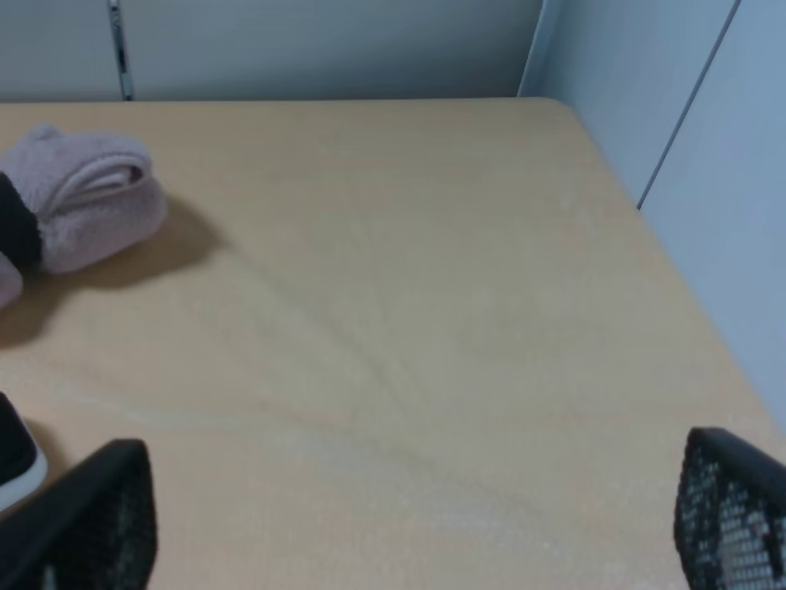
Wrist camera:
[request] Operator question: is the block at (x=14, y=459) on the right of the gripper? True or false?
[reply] False
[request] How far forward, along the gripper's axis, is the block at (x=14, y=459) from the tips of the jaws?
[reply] Something like 22.3 centimeters.
